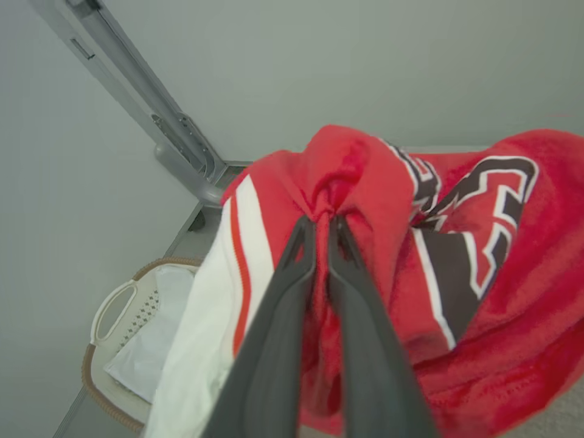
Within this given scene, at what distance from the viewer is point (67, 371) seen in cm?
53.3

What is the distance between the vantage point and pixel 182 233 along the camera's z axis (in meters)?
0.71

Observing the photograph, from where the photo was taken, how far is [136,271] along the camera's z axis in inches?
24.50

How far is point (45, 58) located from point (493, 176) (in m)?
0.60

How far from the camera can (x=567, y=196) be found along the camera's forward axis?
12.4cm

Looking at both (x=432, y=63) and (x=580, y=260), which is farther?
(x=432, y=63)

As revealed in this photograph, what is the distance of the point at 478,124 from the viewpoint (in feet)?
1.47

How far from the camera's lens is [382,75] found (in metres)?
0.45

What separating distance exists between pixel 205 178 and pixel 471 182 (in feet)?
2.27

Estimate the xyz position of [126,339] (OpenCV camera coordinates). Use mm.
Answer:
(-302, 222, 559)

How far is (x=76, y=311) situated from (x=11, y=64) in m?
0.40

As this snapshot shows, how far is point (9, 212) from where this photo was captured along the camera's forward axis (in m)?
0.43

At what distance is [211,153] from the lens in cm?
77.5

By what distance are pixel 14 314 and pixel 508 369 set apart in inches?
24.27

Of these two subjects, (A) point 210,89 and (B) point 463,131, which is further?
(A) point 210,89

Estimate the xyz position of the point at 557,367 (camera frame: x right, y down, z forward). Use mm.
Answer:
(119, 67, 122)

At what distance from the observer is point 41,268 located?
48.1 cm

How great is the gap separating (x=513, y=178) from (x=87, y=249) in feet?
2.04

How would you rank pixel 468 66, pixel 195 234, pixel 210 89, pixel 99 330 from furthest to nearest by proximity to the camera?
pixel 195 234, pixel 210 89, pixel 99 330, pixel 468 66

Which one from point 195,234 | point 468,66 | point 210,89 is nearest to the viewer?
point 468,66

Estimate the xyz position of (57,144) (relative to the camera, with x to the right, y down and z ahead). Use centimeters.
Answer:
(-37.1, -11.8, 47.5)

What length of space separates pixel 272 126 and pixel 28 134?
41.0 centimetres

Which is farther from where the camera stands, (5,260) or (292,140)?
(292,140)
